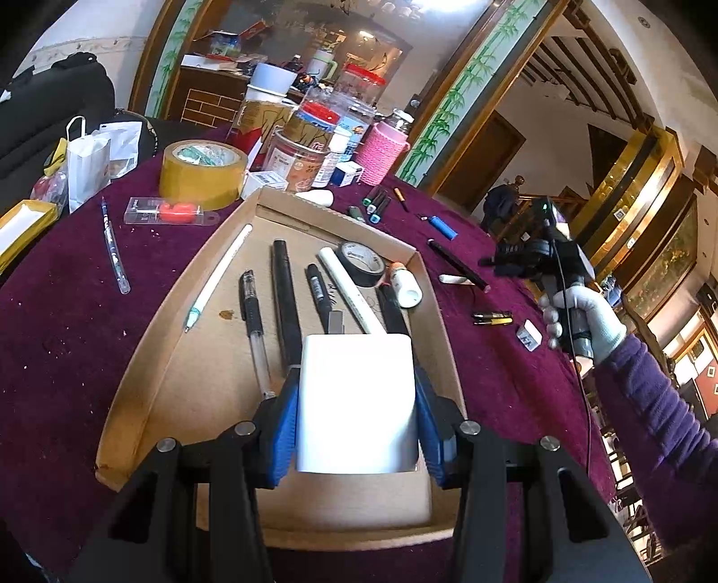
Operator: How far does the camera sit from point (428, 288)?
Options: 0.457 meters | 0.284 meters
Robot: 0.284 meters
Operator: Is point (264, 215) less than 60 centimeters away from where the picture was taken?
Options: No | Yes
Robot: Yes
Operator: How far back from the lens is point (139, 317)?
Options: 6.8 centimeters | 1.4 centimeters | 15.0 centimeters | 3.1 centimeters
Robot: 15.0 centimeters
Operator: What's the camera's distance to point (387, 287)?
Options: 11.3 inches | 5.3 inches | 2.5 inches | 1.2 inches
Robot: 11.3 inches
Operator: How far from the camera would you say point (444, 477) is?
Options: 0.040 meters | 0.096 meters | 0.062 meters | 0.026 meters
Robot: 0.062 meters
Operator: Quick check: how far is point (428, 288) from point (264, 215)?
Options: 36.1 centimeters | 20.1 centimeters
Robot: 20.1 centimeters
